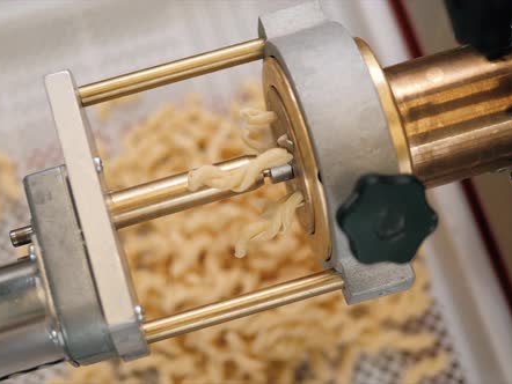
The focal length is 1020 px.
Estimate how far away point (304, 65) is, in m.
0.386
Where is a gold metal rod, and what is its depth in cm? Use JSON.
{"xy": [241, 307], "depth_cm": 40.0}
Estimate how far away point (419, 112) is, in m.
0.409
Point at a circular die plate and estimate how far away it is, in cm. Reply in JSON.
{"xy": [300, 157], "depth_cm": 39.8}
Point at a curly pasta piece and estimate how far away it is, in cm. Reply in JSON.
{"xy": [238, 174], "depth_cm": 40.5}
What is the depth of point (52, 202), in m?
0.399
